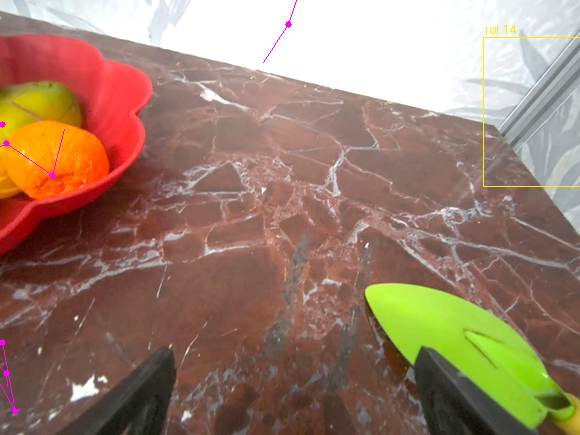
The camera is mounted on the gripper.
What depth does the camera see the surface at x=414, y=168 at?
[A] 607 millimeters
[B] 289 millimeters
[B]

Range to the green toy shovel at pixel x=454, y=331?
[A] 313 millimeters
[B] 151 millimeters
[B]

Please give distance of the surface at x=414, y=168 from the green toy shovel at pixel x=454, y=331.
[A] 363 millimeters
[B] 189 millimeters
[B]

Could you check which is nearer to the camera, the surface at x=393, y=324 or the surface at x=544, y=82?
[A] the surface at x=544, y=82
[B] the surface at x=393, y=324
[B]

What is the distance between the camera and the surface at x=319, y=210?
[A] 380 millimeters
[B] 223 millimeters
[B]

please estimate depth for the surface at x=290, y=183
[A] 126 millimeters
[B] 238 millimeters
[B]

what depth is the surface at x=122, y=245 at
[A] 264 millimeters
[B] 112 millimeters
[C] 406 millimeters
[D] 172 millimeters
[D]

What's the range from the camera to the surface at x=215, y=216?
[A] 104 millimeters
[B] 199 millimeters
[B]

